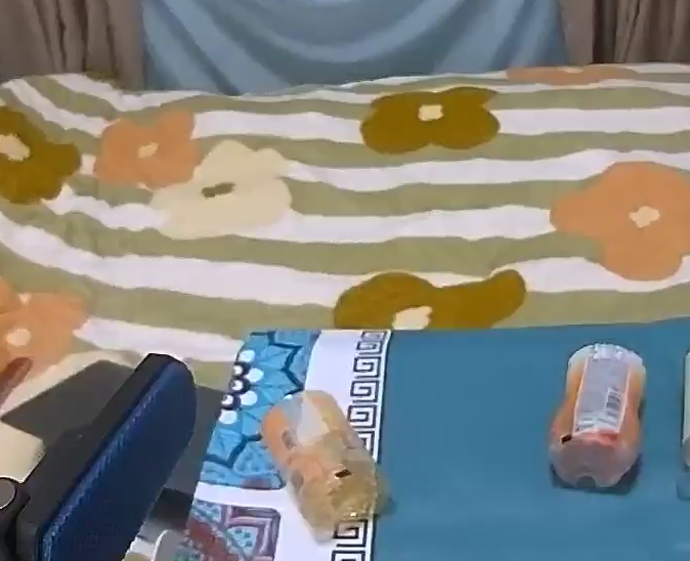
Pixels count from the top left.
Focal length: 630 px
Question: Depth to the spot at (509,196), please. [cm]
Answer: 97.0

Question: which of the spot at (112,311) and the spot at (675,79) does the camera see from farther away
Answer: spot at (675,79)

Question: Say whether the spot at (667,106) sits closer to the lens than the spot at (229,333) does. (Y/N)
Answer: N.

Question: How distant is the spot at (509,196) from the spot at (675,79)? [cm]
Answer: 61.0

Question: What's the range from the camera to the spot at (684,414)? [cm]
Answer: 37.5

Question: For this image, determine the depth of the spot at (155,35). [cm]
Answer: 154.9

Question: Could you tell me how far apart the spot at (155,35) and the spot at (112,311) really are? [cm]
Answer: 95.2

